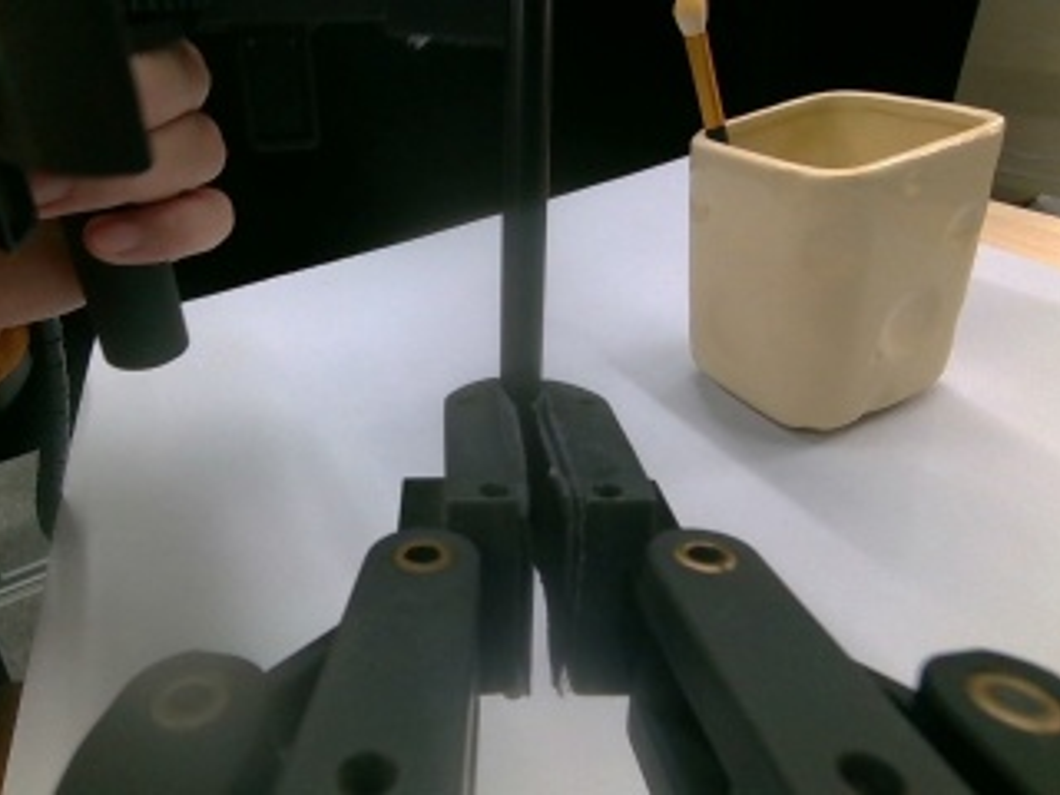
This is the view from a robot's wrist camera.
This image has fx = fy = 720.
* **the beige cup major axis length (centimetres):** 13.6
